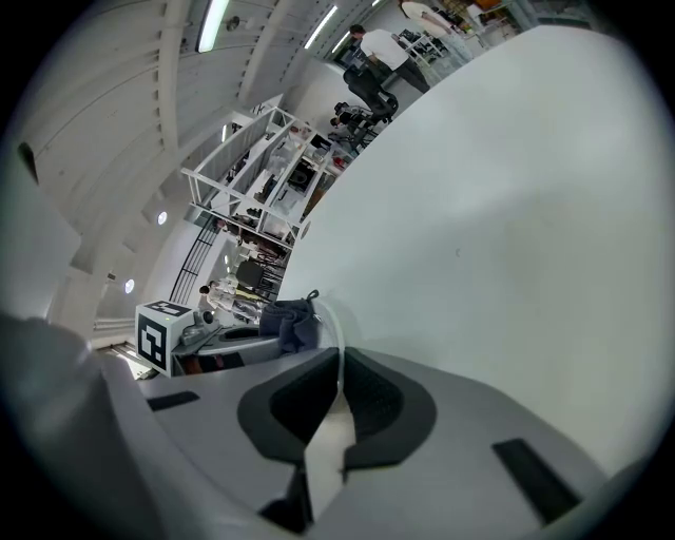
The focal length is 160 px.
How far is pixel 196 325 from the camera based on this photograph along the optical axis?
0.540 ft

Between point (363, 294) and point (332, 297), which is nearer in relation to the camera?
point (363, 294)

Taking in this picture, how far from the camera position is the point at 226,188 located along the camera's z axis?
53.50 inches

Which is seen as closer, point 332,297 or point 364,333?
point 364,333

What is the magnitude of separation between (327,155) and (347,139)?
52.0 cm

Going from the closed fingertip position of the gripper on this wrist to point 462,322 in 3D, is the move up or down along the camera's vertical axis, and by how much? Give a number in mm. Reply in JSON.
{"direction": "up", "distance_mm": 22}

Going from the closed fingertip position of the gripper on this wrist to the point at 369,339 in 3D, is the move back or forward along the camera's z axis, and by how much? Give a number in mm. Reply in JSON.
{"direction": "forward", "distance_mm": 26}

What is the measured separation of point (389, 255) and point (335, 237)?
13.3cm

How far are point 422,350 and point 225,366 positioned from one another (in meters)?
0.199

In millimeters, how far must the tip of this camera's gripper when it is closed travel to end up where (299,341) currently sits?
94

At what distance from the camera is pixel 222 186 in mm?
1354

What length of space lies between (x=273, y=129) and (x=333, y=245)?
3.647 metres

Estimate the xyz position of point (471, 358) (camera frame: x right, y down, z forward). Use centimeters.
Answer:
(7.4, 4.9, 6.6)

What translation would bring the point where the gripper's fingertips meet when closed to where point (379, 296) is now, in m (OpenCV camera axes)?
(0.044, -0.028, 0.036)

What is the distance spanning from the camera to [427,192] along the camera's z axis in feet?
0.424

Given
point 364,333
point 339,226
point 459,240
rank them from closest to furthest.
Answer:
point 459,240, point 364,333, point 339,226

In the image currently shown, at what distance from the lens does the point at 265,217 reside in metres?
1.776

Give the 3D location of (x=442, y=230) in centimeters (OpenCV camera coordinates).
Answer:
(8.0, -3.1, 10.8)

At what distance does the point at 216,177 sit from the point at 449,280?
271.3 cm

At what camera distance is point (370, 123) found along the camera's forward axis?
6.300 ft

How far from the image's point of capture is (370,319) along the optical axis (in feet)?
0.465

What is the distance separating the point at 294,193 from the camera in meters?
1.843

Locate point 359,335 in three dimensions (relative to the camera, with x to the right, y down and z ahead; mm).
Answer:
(19, 63, 145)

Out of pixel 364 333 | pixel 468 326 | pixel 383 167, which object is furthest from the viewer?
pixel 383 167

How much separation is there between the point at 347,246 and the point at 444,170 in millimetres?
148

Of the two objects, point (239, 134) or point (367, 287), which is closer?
point (367, 287)

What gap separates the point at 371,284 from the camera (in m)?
0.156
